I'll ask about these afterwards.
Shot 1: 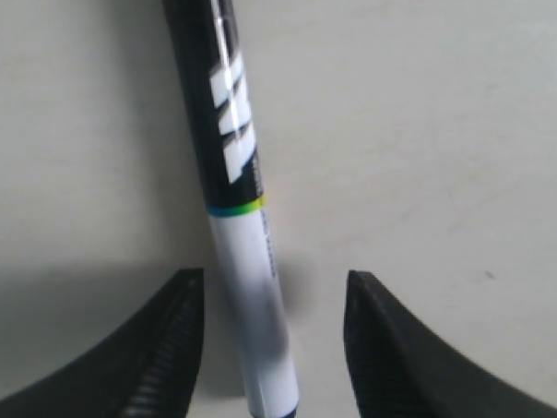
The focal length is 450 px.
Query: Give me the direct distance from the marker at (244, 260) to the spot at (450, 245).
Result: 5.9 centimetres
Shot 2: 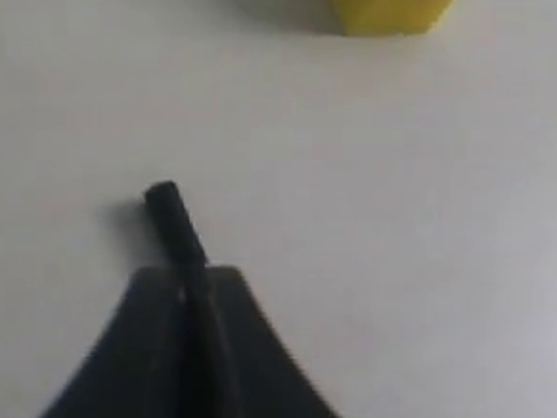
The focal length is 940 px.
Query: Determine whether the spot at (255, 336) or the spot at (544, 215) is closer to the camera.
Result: the spot at (255, 336)
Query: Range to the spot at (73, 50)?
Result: 44.7 centimetres
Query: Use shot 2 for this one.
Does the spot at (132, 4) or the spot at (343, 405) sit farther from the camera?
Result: the spot at (132, 4)
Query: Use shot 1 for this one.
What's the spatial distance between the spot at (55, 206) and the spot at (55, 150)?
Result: 1.5 centimetres
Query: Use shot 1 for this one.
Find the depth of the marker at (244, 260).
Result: 11.3 centimetres
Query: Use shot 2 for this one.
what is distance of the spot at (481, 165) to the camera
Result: 51.6 centimetres
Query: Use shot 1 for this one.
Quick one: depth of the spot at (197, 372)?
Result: 11.4 centimetres
